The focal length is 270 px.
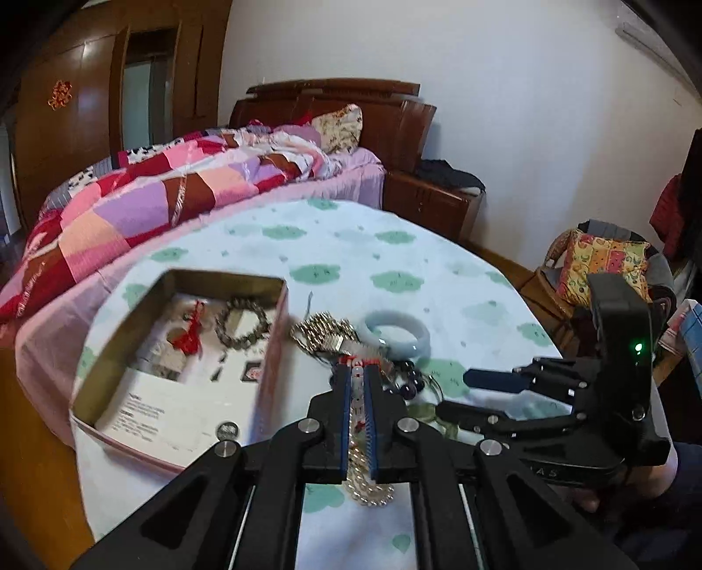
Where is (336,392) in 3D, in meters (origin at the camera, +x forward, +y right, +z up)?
(0.098, -0.007, -0.034)

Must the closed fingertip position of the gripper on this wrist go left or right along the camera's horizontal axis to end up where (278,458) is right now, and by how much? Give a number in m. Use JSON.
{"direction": "left", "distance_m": 0.021}

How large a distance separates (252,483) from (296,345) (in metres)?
0.195

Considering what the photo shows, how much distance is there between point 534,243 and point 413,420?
187.4 centimetres

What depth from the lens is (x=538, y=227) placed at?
4.618 feet

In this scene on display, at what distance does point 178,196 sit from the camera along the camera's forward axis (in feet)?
2.286

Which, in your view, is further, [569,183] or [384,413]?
[569,183]

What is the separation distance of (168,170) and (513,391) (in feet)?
4.068

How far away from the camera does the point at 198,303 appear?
25.0 cm

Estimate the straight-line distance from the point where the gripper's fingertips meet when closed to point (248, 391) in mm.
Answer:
121

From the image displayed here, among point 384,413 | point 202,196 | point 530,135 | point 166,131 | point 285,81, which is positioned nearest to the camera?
point 384,413

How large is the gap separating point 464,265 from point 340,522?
382 millimetres

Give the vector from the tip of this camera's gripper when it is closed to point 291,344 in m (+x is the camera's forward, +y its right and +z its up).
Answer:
(0.127, -0.060, -0.007)

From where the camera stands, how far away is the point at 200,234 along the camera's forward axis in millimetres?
389

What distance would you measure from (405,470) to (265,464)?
40 mm

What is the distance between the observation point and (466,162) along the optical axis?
1.475m

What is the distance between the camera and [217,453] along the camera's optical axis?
0.204 feet

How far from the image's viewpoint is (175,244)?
357mm

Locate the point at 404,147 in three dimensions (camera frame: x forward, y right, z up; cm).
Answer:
(143.5, 30.9, 93.9)

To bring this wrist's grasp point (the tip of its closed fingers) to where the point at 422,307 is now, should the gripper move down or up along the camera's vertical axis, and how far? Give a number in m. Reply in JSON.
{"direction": "up", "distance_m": 0.029}

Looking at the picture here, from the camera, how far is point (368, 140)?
1.511 m

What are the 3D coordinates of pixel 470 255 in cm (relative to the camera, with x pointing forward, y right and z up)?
(43.1, 20.1, 8.0)

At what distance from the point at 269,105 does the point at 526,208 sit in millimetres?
2220

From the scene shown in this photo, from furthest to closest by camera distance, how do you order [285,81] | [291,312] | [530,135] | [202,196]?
[285,81]
[530,135]
[202,196]
[291,312]

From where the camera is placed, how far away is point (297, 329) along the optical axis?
270mm

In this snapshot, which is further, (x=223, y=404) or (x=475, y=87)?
(x=475, y=87)

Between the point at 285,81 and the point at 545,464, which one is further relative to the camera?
the point at 285,81
